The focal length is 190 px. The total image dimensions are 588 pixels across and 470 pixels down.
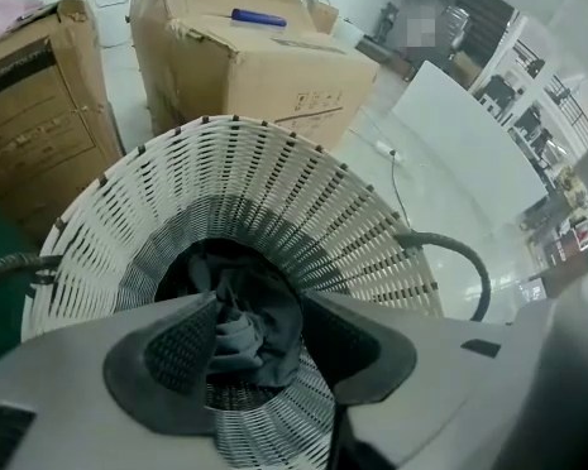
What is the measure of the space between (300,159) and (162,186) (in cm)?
17.9

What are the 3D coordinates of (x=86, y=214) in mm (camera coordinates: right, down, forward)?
(-171, -9, 103)

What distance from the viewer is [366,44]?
2879 mm

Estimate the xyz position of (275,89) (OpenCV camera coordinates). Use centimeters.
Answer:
(-2.6, -26.9, 29.0)

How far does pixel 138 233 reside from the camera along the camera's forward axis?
0.192m

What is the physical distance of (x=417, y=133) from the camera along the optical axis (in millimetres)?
1483

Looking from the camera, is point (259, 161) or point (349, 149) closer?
point (259, 161)

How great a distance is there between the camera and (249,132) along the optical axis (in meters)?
0.219

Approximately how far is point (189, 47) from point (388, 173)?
3.562 feet

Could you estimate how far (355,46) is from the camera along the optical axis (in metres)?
2.796

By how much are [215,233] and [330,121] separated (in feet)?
1.585

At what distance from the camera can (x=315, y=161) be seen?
237 mm

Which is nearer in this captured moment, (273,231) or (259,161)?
(259,161)

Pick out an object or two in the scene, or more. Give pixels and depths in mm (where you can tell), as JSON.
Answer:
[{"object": "basket", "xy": [234, 168], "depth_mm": 264}, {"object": "cloth", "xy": [234, 330]}]

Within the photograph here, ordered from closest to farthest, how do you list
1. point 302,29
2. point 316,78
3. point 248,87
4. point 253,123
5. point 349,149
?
point 253,123, point 248,87, point 316,78, point 302,29, point 349,149

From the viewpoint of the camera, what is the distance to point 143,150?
131 millimetres

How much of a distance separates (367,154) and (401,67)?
385.1 cm

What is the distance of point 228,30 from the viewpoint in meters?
0.230
